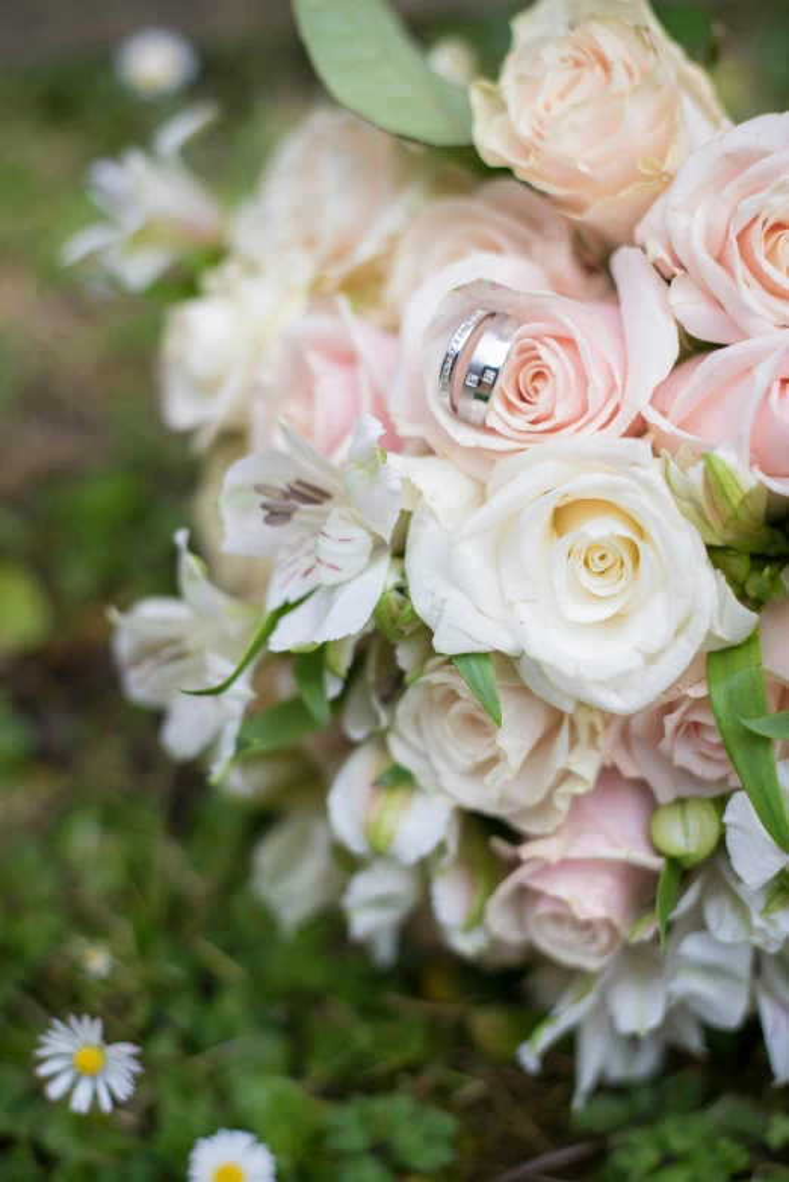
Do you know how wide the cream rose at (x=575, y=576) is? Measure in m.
0.064 meters
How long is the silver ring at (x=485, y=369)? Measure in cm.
2.1 centimeters
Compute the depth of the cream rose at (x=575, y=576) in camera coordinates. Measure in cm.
30.7 centimeters
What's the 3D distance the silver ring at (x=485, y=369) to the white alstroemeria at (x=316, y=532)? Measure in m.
0.052 meters
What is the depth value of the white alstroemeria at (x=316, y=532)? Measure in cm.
33.9 centimeters
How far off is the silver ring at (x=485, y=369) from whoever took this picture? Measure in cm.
31.2 centimeters
